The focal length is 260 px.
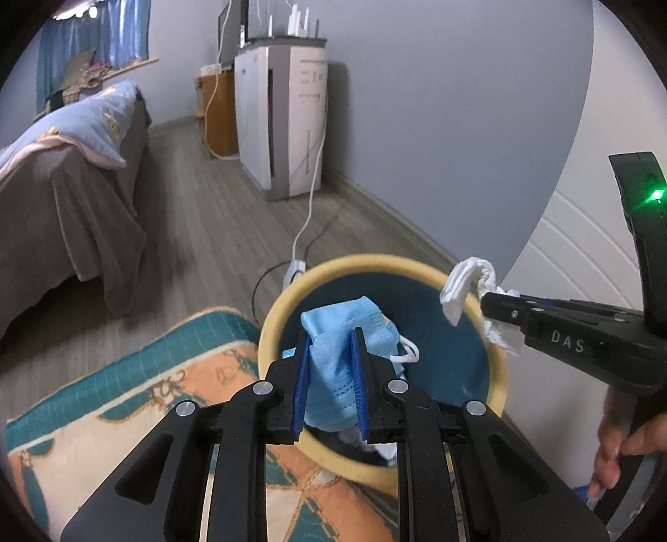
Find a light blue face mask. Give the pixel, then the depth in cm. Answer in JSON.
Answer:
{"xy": [338, 359], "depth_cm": 10.9}

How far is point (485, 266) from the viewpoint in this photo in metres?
0.172

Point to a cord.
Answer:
(310, 209)

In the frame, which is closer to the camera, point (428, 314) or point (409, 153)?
point (428, 314)

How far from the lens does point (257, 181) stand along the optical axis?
3.070 ft

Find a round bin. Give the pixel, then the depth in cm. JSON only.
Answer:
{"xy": [288, 304], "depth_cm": 25.9}

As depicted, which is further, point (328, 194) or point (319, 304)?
point (328, 194)

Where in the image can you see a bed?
(63, 192)

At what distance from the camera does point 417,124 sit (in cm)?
56.3

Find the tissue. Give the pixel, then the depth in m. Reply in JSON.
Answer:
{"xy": [467, 288], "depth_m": 0.171}

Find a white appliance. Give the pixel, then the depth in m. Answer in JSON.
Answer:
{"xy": [288, 125], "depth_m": 0.740}

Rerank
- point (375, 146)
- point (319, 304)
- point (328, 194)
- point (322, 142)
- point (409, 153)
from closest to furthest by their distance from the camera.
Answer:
point (319, 304)
point (409, 153)
point (375, 146)
point (322, 142)
point (328, 194)

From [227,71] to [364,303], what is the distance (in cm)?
146.6

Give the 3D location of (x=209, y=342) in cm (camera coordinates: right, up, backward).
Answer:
(-13.4, -7.3, -24.7)

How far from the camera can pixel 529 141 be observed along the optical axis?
345 mm

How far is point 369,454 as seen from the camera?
12.06 inches

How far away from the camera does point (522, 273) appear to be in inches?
12.68

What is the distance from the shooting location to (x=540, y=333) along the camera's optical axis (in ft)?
0.289

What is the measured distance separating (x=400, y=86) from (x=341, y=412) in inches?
29.26

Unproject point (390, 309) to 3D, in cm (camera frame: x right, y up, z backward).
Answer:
(8.2, -4.9, -36.1)

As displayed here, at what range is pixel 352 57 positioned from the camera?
612 millimetres

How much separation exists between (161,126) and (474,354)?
130.85 inches

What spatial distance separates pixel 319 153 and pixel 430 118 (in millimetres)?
464
